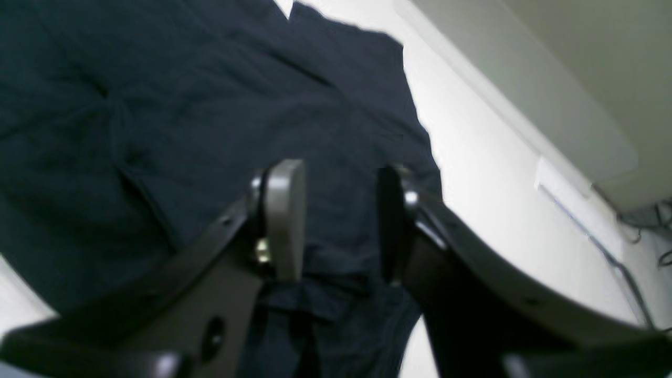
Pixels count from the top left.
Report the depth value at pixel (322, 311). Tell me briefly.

In this image, the depth of pixel (322, 311) is roughly 25.1 cm.

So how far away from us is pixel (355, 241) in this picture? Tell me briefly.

Pixel (355, 241) appears at a camera distance of 29.5 cm.

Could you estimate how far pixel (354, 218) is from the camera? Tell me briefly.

From the viewpoint of this photo, pixel (354, 218) is 30.5 cm away.

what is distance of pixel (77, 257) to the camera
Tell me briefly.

The estimated depth of pixel (77, 257) from the camera is 19.5 cm.

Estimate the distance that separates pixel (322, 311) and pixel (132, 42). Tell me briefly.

A straight line from pixel (322, 311) to pixel (132, 42) would be 30.5 cm long.

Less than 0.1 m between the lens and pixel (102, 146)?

no

